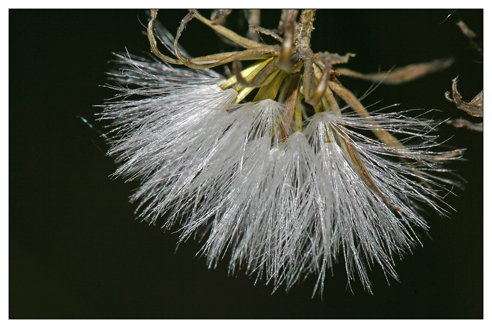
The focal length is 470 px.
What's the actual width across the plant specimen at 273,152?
0.8 inches.

